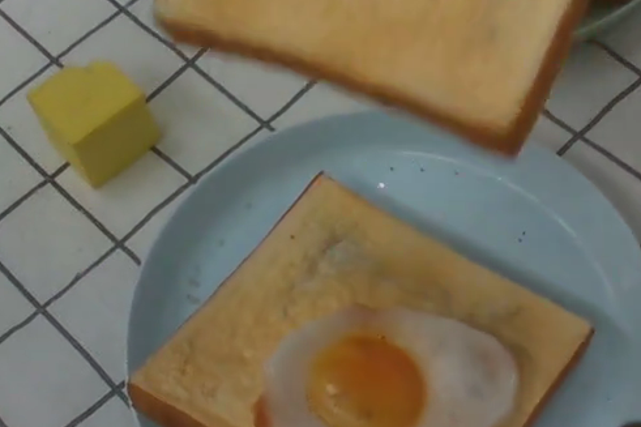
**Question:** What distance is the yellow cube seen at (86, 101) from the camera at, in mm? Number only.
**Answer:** 470

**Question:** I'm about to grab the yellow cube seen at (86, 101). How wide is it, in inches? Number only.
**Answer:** 1.6

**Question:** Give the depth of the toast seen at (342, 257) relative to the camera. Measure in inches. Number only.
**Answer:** 16.9

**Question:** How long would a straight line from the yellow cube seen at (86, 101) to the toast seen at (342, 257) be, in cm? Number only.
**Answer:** 12.2

